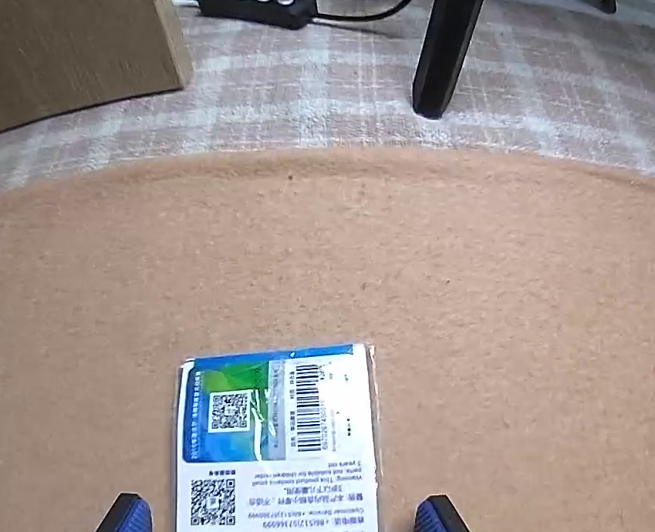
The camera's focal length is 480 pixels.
Find the distance between the point at x=544, y=78 and the point at x=74, y=104. (Unit: mm) Straight line: 233 millimeters.
Next, the distance between the point at x=375, y=103 and the point at x=567, y=425. (Unit: mm) It comes to 143 millimeters.
How much distance separates the camera from the point at x=544, y=78 (mm)? Approximately 204 millimeters.
the point at x=396, y=268 further than 90 millimeters from cam
Return a boolean. true
When you look at this picture and think about how far things are from the camera, which would you say is nearer, the point at x=375, y=103 or the point at x=641, y=503? Closer: the point at x=641, y=503
How far off is the point at x=367, y=341 from whoever took this picture (mm)? 141 millimeters or so.
distance camera the point at x=74, y=104
(Unit: mm) Maybe 217 millimeters.
Tell me how far it is between the point at x=641, y=503 and the point at x=367, y=341. (Unit: mm) Approximately 101 millimeters.
